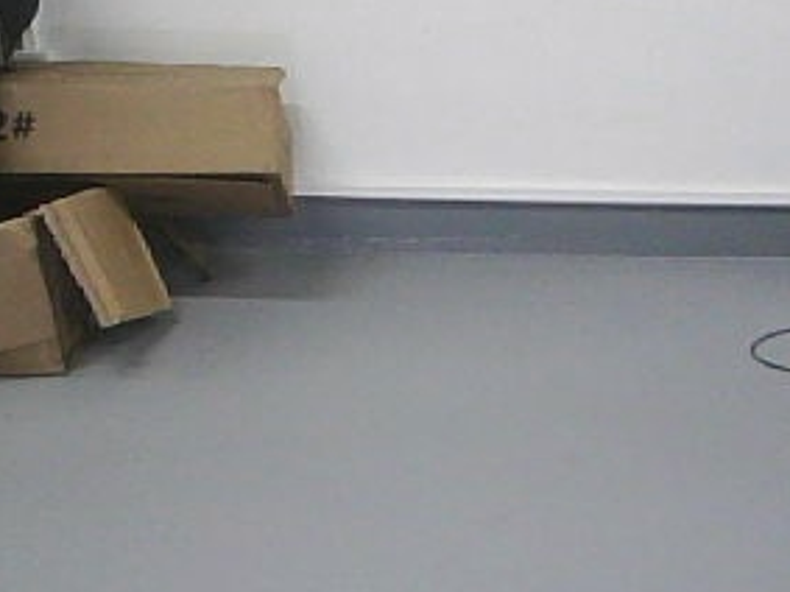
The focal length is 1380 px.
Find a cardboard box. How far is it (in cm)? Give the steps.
Location: (185, 138)
Edge pixels: (133, 65), (133, 210)
Size in the image = 210 - 65 = 145 px
True size ≈ 25.0 cm
Distance = focal length × true size / size in the image = 1380 × 25.0 / 145 = 237.9 cm
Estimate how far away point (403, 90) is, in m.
2.568
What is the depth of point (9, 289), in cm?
213.2
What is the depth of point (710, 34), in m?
2.509
